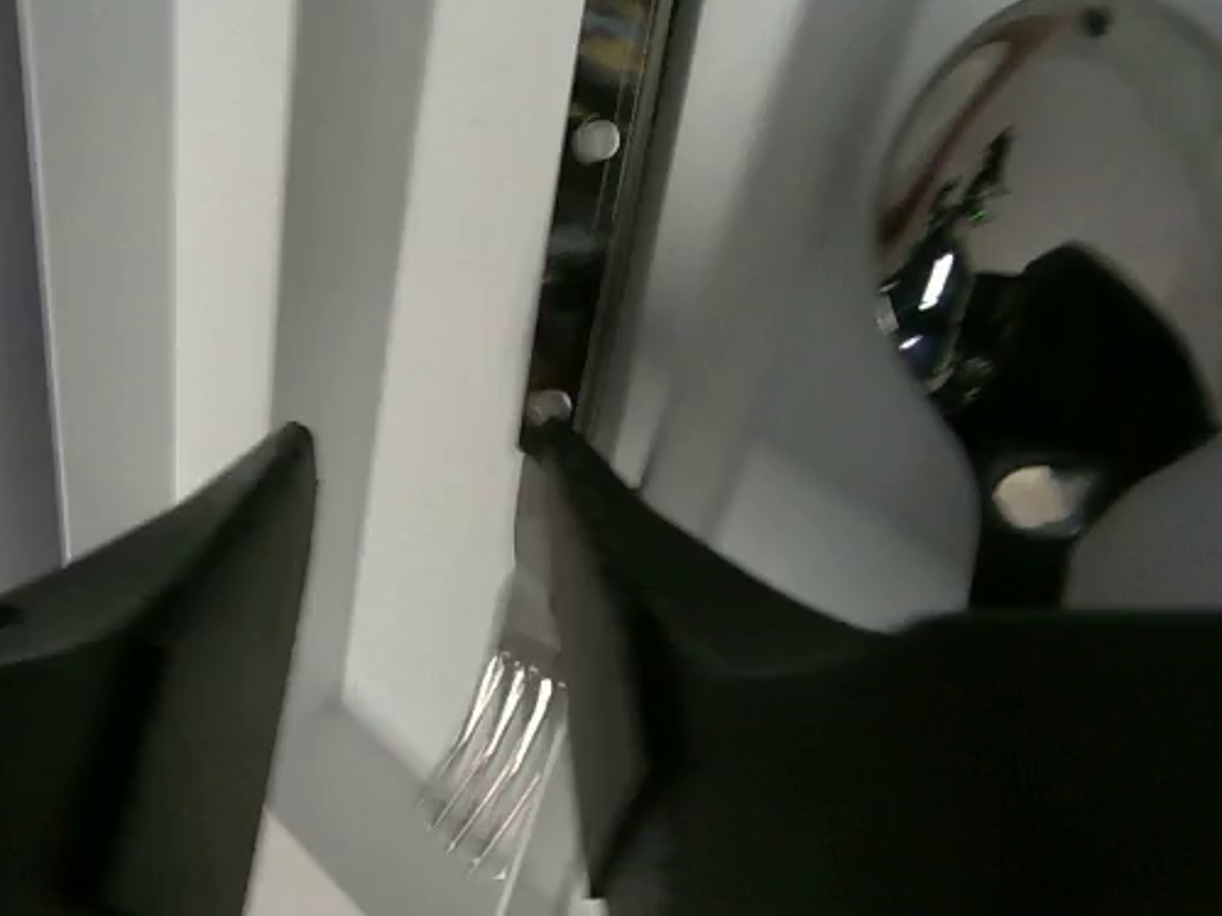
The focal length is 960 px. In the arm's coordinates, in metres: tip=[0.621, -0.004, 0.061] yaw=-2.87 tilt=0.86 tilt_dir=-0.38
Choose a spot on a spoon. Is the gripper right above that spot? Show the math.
Spoon: pixel (1061, 145)
Spot straight below the gripper: (523, 403)
Error right in the picture ≈ 0.072 m
Error up in the picture ≈ 0.056 m
Picture right, in the arm's axes = (cos(yaw), sin(yaw)) = (cos(-2.87), sin(-2.87)) = (-0.963, -0.268)
Picture up, in the arm's axes = (-sin(yaw), cos(yaw)) = (0.268, -0.963)
Move = error right × picture right + error up × picture up = 0.072 × (-0.963, -0.268) + 0.056 × (0.268, -0.963) = (-0.054, -0.073) m
Goal = tip + move = (0.621, -0.004) + (-0.054, -0.073) = (0.567, -0.077) m
Distance to move = √((-0.054)² + (-0.073)²) = 0.091 m
Lined up (within 0.02 m)? 0.091 ≥ 0.02, so no
